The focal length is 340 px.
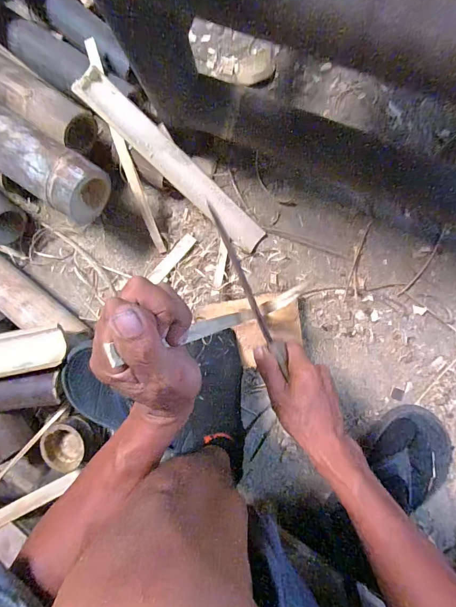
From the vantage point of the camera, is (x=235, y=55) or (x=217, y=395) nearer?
(x=217, y=395)

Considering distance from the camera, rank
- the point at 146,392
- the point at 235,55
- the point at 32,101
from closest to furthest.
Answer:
the point at 146,392
the point at 32,101
the point at 235,55

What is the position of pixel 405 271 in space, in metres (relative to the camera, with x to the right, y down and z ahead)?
(0.289, -0.051, 0.550)

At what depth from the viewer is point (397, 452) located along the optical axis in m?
0.51

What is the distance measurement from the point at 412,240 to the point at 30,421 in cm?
68.0

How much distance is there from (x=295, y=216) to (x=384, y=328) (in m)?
0.24

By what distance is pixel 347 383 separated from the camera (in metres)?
0.56

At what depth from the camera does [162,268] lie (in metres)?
0.58

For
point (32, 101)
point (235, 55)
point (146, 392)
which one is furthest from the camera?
point (235, 55)

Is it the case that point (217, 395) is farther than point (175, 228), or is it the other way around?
point (175, 228)

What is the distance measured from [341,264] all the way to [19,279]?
536mm

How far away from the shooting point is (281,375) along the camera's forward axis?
1.283ft

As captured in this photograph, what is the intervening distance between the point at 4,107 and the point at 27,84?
0.163 ft

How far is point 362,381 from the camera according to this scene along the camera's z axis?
558 millimetres

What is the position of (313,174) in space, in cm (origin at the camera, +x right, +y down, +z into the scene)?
(14.2, -21.6, 56.6)

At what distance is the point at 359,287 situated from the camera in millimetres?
558

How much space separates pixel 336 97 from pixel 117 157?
1.221ft

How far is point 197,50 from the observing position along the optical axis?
1.930ft

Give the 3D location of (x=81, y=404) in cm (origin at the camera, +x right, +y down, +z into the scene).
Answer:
(-23.3, 16.1, 53.4)

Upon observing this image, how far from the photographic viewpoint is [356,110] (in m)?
0.55

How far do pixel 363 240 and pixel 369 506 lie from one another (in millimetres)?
390

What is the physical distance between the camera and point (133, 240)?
0.61m

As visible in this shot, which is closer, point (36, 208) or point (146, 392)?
point (146, 392)
